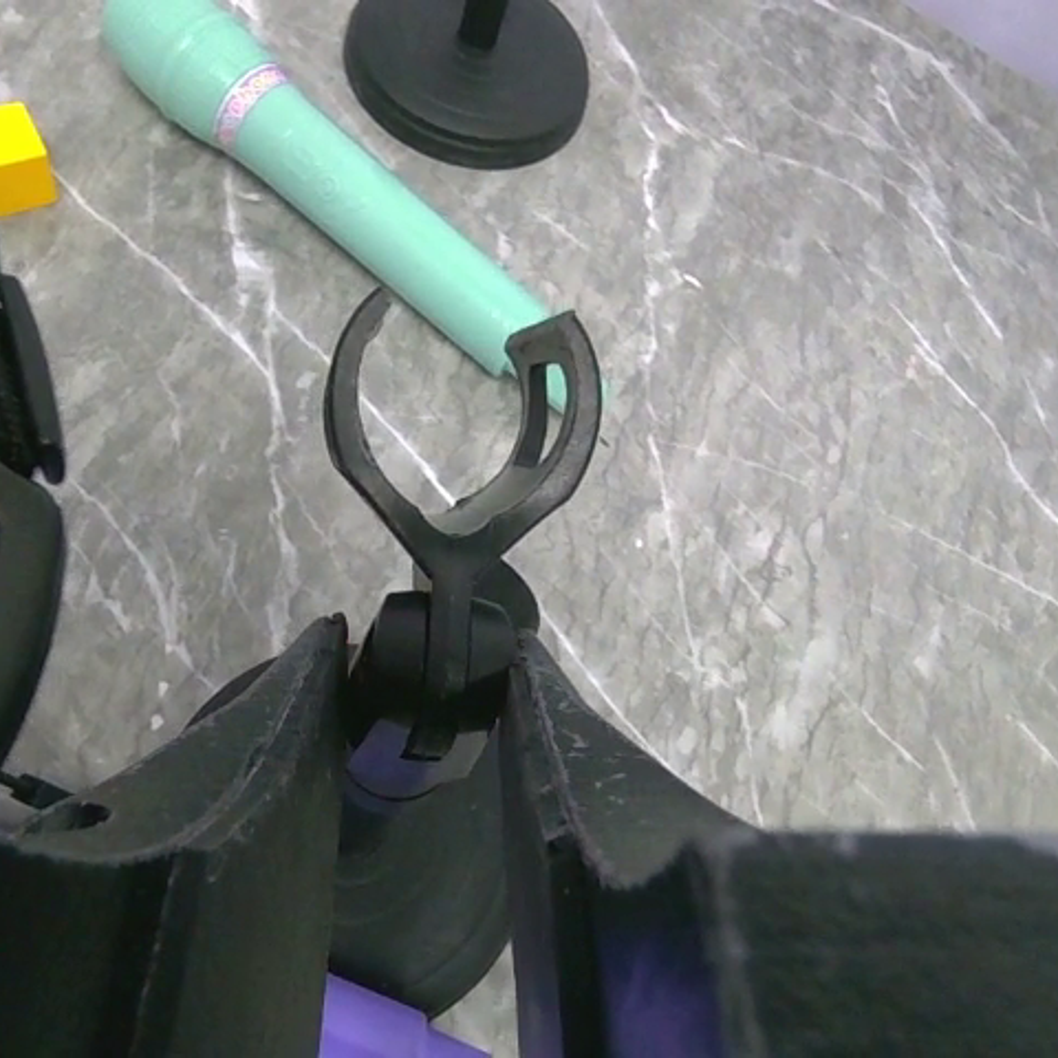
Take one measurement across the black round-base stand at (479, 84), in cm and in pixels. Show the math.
Physical size ≈ 10.4 cm
Opposite edges: (351, 84), (587, 84)
Apparent size = 587 − 351 = 236 px
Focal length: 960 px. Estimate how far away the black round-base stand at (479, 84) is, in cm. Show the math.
Depth = focal length × physical size / apparent size = 960 × 10.4 / 236 = 42.3 cm
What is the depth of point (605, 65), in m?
0.449
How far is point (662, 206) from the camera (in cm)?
42.3
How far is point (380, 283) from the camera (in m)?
0.374
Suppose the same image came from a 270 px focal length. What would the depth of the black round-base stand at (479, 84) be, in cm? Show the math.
Depth = focal length × physical size / apparent size = 270 × 10.4 / 236 = 11.9 cm
